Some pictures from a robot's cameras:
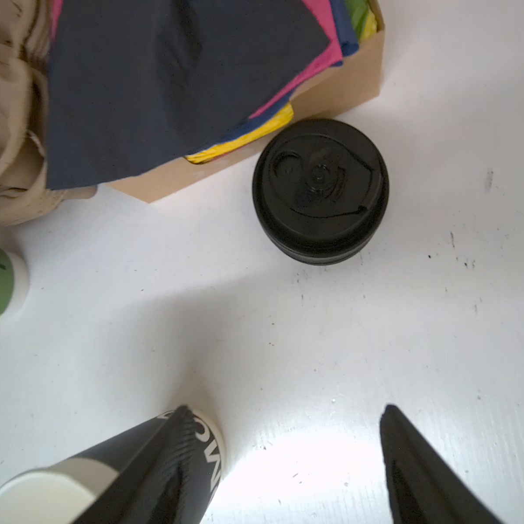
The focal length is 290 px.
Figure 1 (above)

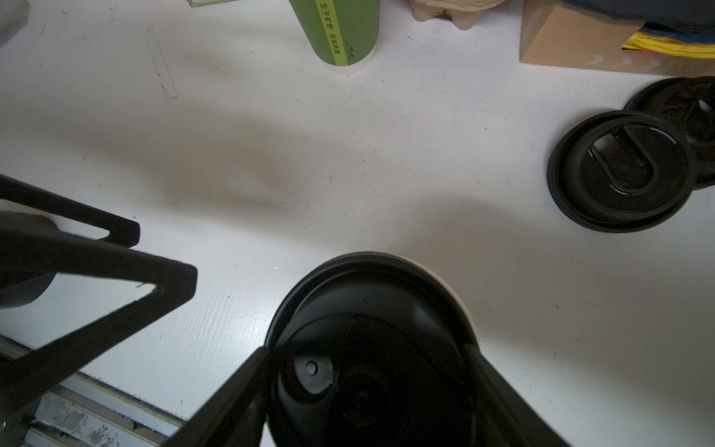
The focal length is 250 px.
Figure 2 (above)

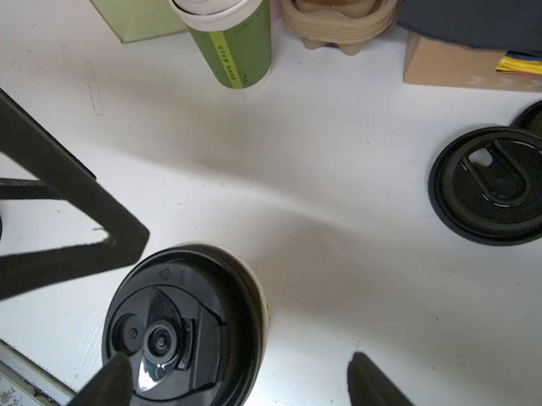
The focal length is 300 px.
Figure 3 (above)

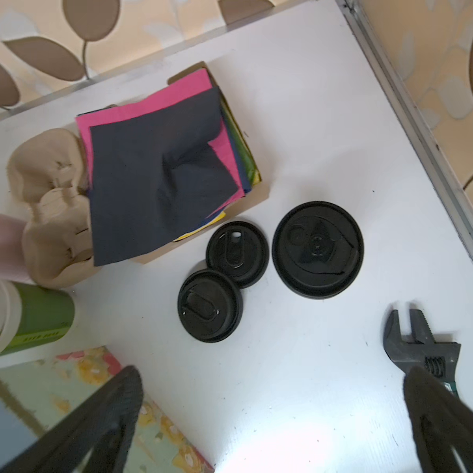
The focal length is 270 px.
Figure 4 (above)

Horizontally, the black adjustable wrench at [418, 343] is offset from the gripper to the right.
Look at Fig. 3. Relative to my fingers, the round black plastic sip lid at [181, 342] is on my left.
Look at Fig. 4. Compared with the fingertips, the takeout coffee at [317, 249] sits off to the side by 0.044 m to the right.
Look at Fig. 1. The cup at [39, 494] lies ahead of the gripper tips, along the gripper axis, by 0.007 m.
